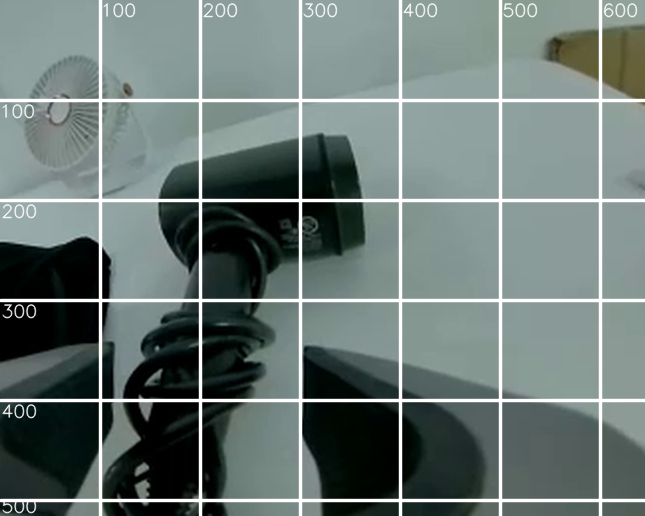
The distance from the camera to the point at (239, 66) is 41.0 centimetres.
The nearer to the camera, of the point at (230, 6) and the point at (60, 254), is the point at (60, 254).
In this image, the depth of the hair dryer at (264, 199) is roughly 15.4 centimetres.
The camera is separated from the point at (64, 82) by 22.0 centimetres.
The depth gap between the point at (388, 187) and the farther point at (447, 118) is 5.3 centimetres.
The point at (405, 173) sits 25.1 centimetres from the camera.
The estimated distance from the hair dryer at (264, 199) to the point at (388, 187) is 12.3 centimetres.
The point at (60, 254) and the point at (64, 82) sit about 23.0 centimetres from each other.
